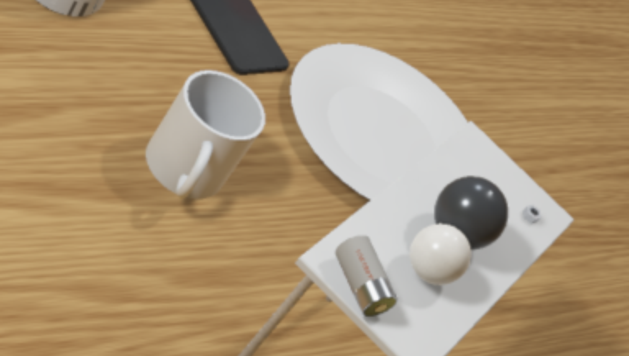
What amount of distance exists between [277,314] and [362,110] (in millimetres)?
492

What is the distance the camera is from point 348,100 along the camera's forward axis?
1.403m

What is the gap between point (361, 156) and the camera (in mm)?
1355

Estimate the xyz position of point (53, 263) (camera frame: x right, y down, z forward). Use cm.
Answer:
(-21.7, 7.1, 107.9)

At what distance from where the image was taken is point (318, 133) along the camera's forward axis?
1332mm

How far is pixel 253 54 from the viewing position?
136.6 centimetres

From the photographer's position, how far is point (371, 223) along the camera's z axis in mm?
942

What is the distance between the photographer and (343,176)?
1.303 metres

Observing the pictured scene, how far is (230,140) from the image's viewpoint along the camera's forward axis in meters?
1.149

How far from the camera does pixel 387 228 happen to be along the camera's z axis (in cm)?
94.7

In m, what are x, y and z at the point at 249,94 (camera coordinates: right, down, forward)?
(-0.059, -0.076, 1.200)
